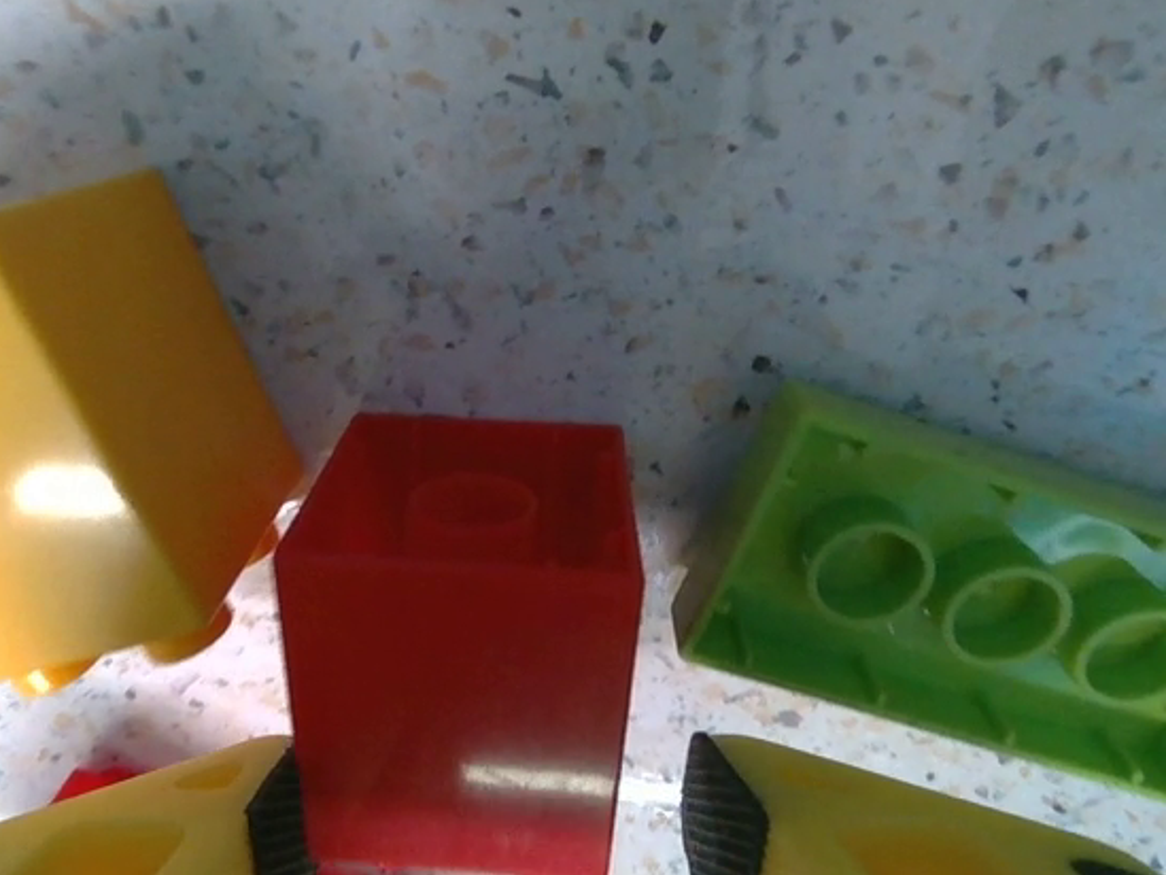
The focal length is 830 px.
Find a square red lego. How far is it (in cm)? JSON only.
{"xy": [455, 650], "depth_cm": 7.3}
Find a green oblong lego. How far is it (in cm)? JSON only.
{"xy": [944, 587], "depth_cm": 9.0}
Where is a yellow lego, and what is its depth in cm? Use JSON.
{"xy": [30, 427], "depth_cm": 6.6}
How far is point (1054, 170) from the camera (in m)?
0.080
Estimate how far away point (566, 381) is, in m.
0.094
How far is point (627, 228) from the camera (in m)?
0.086
